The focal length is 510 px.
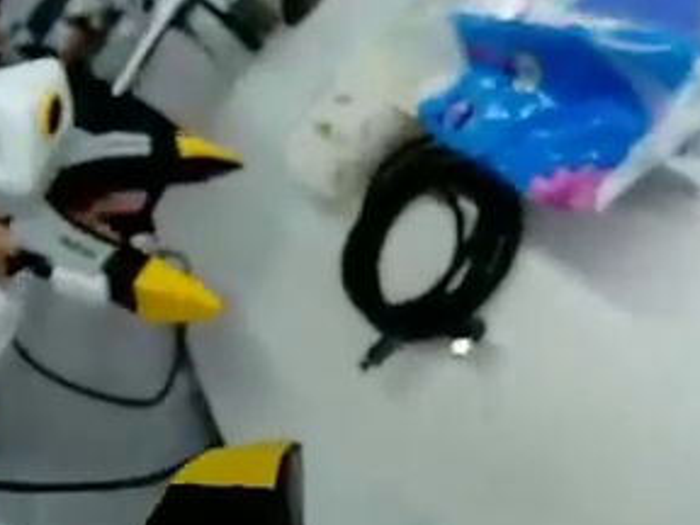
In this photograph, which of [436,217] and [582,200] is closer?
[582,200]

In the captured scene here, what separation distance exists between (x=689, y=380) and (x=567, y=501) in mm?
61

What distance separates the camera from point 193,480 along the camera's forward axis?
0.10 m

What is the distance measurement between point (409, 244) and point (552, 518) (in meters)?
0.16

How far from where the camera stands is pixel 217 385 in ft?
1.21

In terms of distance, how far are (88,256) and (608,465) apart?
0.26 metres

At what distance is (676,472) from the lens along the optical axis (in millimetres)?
133

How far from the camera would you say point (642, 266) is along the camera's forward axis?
0.555ft

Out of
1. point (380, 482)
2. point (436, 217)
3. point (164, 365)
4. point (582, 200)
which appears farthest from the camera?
point (164, 365)

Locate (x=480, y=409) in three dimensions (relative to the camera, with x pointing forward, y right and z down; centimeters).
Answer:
(20.1, 5.1, 6.1)

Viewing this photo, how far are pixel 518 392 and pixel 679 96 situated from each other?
0.413 ft

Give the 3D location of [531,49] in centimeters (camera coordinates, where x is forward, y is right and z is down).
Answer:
(19.4, 7.3, -9.0)

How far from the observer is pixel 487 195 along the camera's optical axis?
22.7 cm

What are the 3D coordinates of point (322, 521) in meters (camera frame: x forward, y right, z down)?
(0.242, -0.022, 0.132)

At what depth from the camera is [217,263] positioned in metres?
0.45

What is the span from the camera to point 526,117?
19.6cm

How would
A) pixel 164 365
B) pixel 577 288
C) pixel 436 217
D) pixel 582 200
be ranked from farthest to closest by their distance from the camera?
pixel 164 365 → pixel 436 217 → pixel 577 288 → pixel 582 200

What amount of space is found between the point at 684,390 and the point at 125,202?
344 mm

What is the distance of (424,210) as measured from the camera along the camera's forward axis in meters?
0.27

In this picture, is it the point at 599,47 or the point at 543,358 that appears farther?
the point at 543,358

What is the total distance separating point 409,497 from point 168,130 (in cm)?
29.0

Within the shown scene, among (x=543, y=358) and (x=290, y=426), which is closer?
(x=543, y=358)

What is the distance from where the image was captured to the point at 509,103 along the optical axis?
0.21 m
